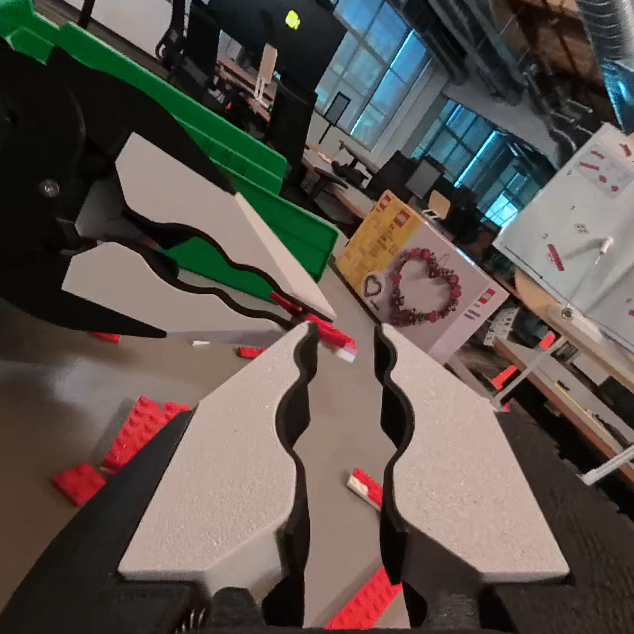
Between the spot at 377,586 and the spot at 595,446, the one closer to the camera is the spot at 377,586.
Measured from the camera, the spot at 67,306 is 6.8 inches away.
From where the picture was taken, the spot at 56,187 is about 6.5 inches away.
As for the spot at 11,425 and the spot at 274,554, the farther away is the spot at 11,425.
The spot at 599,524 is at a depth of 2.5 inches.
